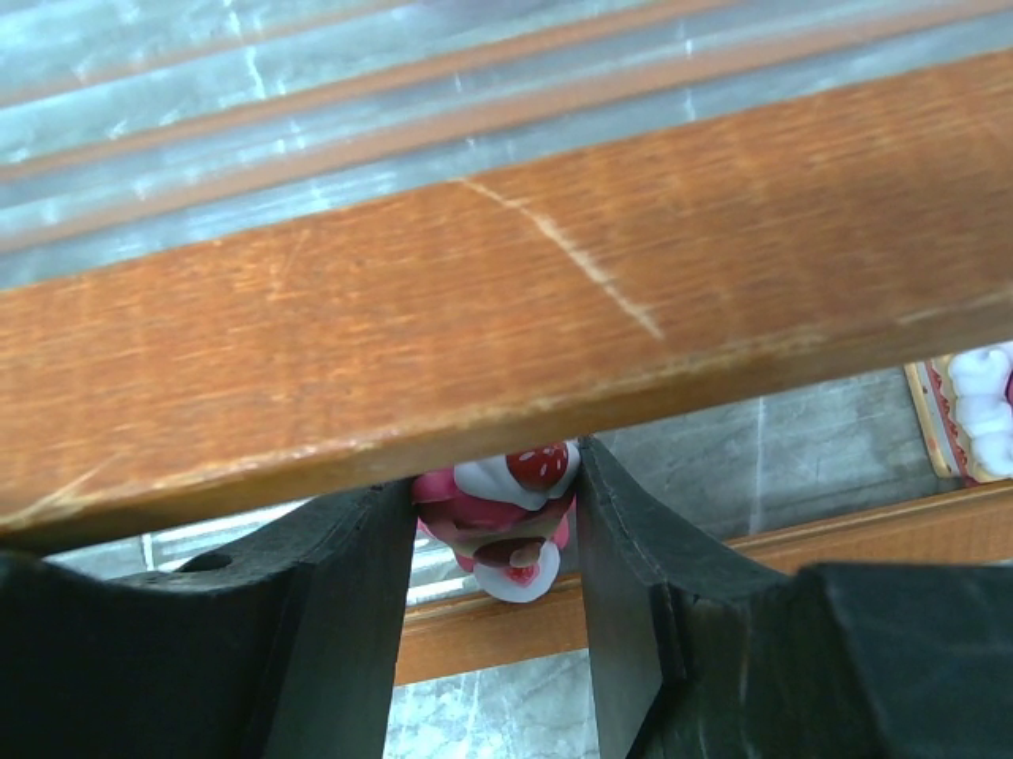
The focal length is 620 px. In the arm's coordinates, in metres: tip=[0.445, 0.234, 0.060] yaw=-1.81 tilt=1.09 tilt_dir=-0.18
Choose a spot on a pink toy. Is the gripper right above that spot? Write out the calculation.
Pink toy: pixel (497, 509)
Where the gripper would land: (521, 467)
Offset right in the picture ≈ 0.005 m (measured in the arm's xy plane; from this camera angle, the point appears left of the landing spot)
Offset up in the picture ≈ -0.014 m
Picture right, in the arm's axes = (cos(yaw), sin(yaw)) = (cos(-1.81), sin(-1.81)) = (-0.237, -0.972)
Picture up, in the arm's axes = (-sin(yaw), cos(yaw)) = (0.972, -0.237)
Move = offset right × picture right + offset up × picture up = 0.005 × (-0.237, -0.972) + (-0.014) × (0.972, -0.237) = (-0.015, -0.002) m
New position = tip + move = (0.445, 0.234) + (-0.015, -0.002) = (0.430, 0.232) m
Distance to move = √((-0.015)² + (-0.002)²) = 0.015 m
Lined up (within 0.02 m)? 0.015 < 0.02, so yes
